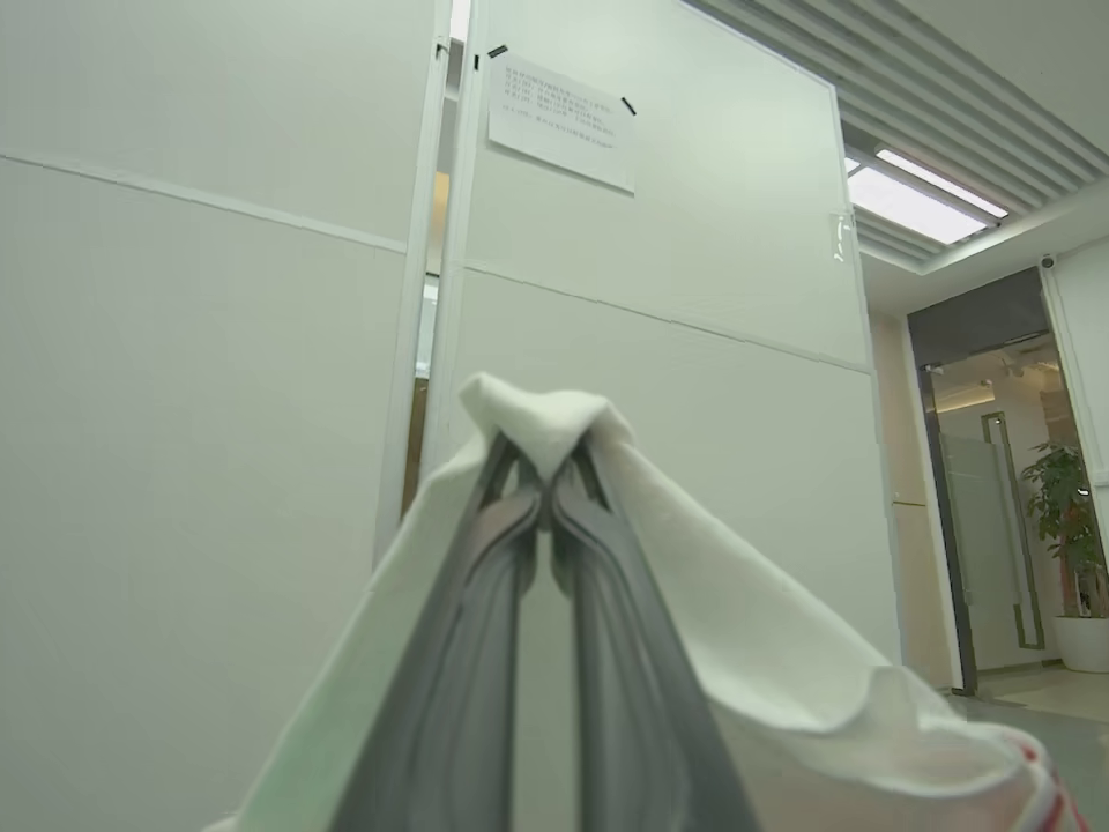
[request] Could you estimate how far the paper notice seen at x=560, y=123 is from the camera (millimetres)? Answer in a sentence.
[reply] The z-distance from the camera to the paper notice seen at x=560, y=123 is 1023 millimetres.
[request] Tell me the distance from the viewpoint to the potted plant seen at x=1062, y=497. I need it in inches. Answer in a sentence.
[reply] Relative to the camera, the potted plant seen at x=1062, y=497 sits at a depth of 136.4 inches.
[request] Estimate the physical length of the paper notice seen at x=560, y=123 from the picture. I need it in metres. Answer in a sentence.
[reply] Tip to tip, the paper notice seen at x=560, y=123 measures about 0.296 metres.
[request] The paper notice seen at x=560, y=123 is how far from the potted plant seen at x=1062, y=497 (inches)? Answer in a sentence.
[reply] The direct distance between the potted plant seen at x=1062, y=497 and the paper notice seen at x=560, y=123 works out to 170.0 inches.
